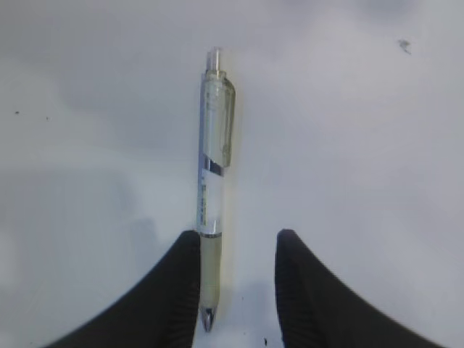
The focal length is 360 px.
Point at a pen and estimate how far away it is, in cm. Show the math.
Position in the image: (212, 189)
Endpoints: (210, 330), (219, 49)
Span in the image = √((219 - 210)² + (330 - 49)²) = 281 px
Physical span ≈ 14.9 cm
Depth = focal length · physical span / span in the image = 360 · 14.9 / 281 = 19.1 cm
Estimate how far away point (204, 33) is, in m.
0.181
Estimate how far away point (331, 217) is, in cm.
19.4
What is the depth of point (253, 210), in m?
0.192
